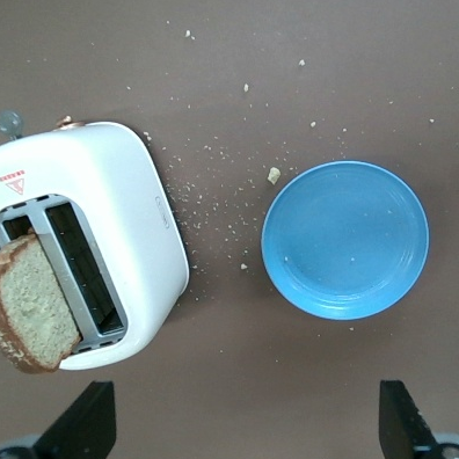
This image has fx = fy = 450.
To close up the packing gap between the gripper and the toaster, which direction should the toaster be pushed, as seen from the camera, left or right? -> Right
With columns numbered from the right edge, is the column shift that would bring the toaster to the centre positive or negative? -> Negative
